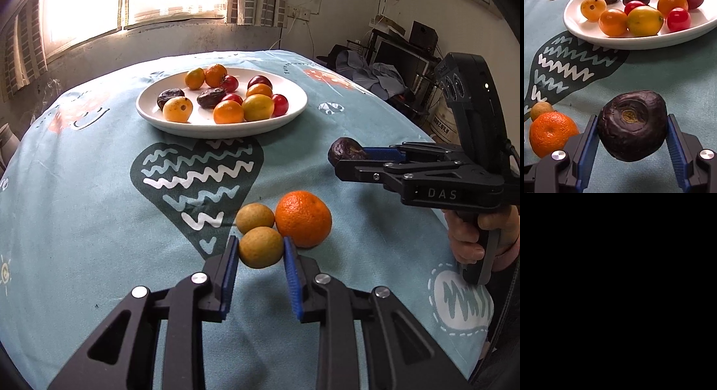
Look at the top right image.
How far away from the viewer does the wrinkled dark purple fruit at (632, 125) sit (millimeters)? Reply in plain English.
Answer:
The wrinkled dark purple fruit at (632, 125) is at a depth of 104 millimeters.
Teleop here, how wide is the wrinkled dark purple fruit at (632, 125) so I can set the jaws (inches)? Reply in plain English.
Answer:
Width-wise, the wrinkled dark purple fruit at (632, 125) comes in at 1.7 inches.
